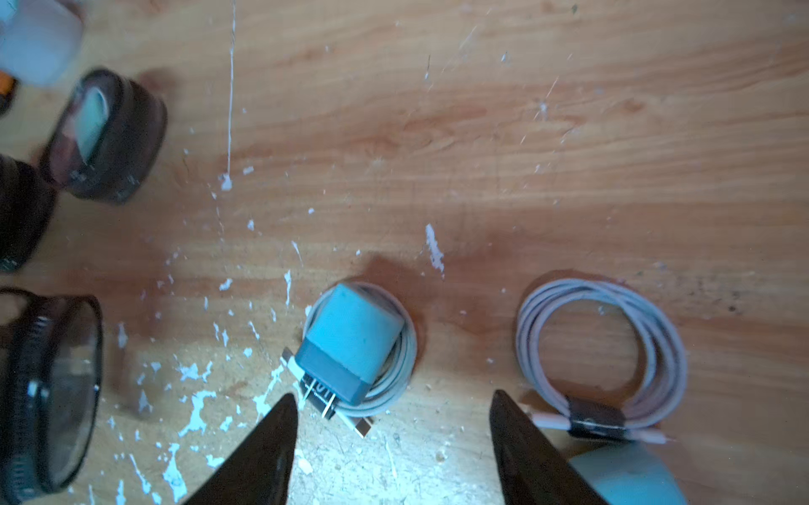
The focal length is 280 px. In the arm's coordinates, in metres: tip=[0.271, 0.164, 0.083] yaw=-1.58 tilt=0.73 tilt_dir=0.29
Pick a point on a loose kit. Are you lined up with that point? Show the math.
Loose kit: pixel (350, 345)
Going straight down, the gripper lands at: (429, 370)
Error right in the picture ≈ -0.034 m
Error up in the picture ≈ 0.015 m
Picture right, in the arm's axes = (cos(yaw), sin(yaw)) = (cos(-1.58), sin(-1.58)) = (-0.009, -1.000)
Picture up, in the arm's axes = (-sin(yaw), cos(yaw)) = (1.000, -0.009)
Move = error right × picture right + error up × picture up = -0.034 × (-0.009, -1.000) + 0.015 × (1.000, -0.009) = (0.015, 0.034) m
Goal = tip + move = (0.271, 0.164) + (0.015, 0.034) = (0.286, 0.198) m
Length of the move = √(0.015² + 0.034²) = 0.037 m
Lined up (within 0.02 m)? 0.037 ≥ 0.02, so no
